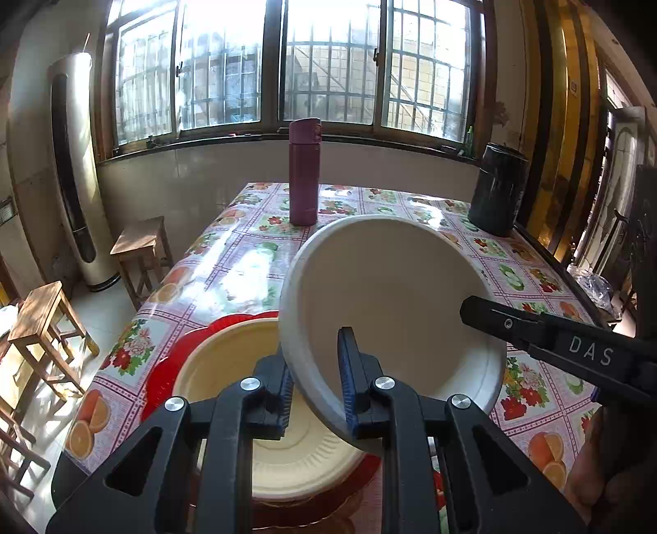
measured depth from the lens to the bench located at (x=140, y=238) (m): 1.058
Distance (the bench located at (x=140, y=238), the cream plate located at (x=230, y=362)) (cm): 121.8
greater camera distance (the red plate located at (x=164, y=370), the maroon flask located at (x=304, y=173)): maroon flask
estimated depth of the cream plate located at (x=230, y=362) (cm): 18.9
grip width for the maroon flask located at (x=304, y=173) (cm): 6.2
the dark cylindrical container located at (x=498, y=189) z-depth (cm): 52.4
